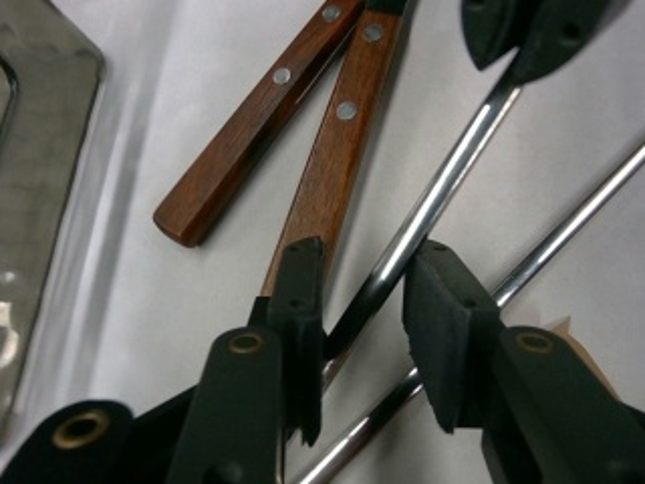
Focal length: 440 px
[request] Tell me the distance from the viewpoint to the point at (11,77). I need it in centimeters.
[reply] 13.2 centimeters.
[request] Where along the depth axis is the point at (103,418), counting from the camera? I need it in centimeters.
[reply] 5.6 centimeters.
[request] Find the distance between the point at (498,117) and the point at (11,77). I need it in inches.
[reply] 5.5 inches.
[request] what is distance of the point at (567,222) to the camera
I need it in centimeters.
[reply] 11.5 centimeters.
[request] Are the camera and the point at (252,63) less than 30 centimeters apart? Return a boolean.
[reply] True
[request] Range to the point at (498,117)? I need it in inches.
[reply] 3.2 inches.
